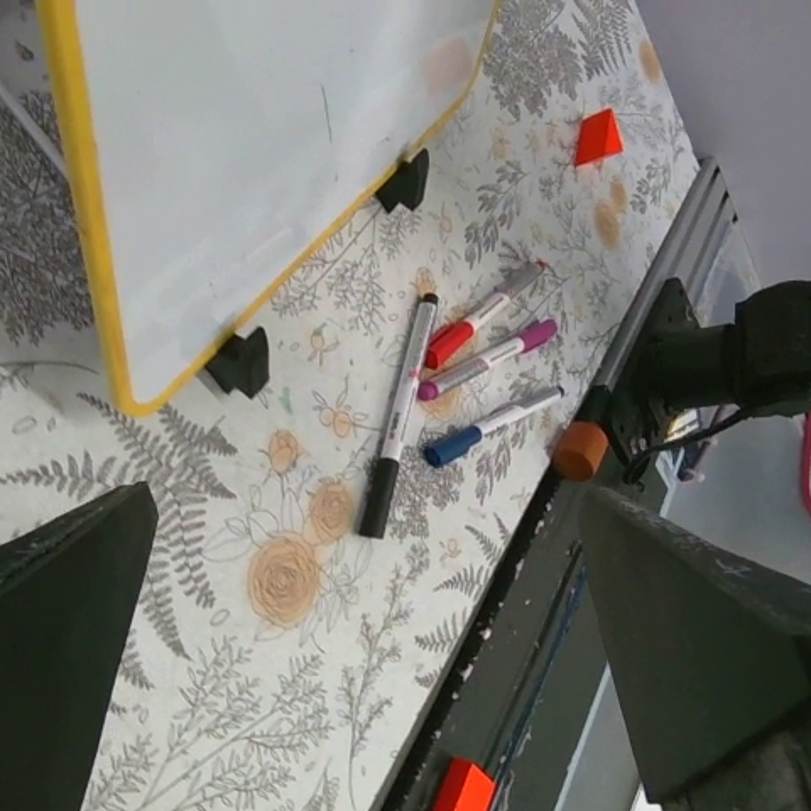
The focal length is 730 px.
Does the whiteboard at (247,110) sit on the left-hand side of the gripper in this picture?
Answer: Yes.
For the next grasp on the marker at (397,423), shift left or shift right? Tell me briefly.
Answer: Right, I think.
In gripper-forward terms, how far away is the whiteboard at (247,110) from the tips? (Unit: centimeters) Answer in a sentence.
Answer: That'd be 12.9cm.
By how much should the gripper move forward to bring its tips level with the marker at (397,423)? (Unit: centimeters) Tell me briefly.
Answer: Around 15.4cm to go.
